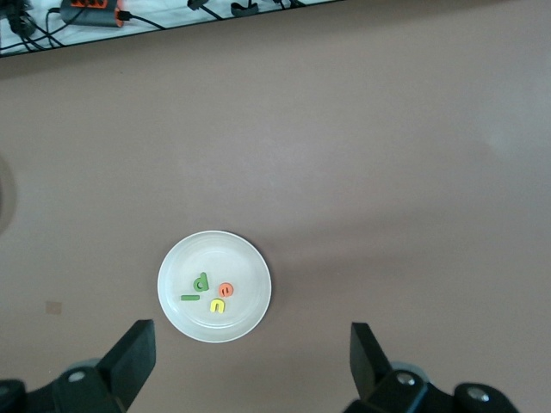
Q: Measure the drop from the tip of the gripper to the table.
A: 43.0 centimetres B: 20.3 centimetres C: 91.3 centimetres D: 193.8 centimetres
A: A
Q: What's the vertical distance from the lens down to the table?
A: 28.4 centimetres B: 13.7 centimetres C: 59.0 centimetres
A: C
